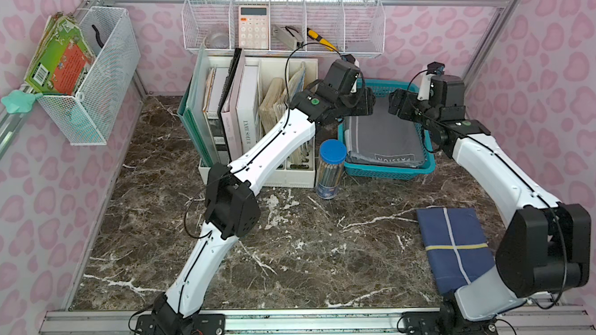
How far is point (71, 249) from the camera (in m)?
0.871
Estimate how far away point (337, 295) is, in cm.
80.0
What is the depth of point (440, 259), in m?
0.843
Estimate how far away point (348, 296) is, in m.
0.800
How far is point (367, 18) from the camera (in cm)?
102.7
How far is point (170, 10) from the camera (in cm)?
101.1
